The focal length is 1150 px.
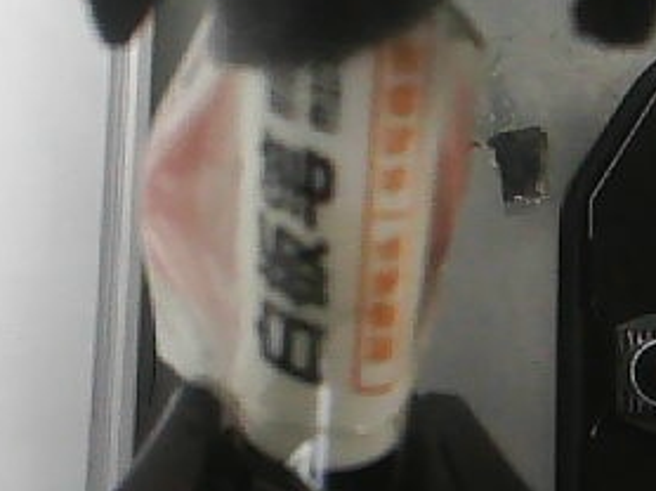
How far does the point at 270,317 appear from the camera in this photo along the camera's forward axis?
0.101m

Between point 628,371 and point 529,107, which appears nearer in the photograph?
point 628,371

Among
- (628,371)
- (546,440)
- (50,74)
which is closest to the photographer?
(50,74)

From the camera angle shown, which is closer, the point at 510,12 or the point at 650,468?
the point at 650,468

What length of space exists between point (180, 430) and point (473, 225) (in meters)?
0.946

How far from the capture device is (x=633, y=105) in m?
0.972

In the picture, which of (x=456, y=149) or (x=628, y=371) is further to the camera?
(x=628, y=371)

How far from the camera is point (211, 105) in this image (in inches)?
3.80

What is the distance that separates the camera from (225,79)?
0.306 ft

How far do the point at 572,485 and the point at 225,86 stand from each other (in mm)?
925

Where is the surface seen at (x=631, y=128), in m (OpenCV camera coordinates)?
(0.245, -0.095, 0.936)

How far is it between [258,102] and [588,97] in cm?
99.0

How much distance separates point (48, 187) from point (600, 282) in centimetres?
63.4

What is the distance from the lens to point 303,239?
9.7 cm

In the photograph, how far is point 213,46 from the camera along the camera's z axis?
0.306 ft

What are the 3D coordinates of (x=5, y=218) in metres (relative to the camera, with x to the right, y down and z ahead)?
(-0.099, -0.008, 0.356)

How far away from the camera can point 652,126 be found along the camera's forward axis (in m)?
0.917

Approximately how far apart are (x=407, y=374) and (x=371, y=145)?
0.084 feet

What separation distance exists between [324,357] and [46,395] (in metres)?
0.281

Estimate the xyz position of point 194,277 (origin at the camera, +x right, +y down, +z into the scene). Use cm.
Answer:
(-1.3, 0.3, 11.0)

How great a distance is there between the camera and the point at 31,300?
14.31 inches

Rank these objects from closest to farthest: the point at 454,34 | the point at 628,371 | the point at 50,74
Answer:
the point at 454,34, the point at 50,74, the point at 628,371

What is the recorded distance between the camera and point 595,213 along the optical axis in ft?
3.063
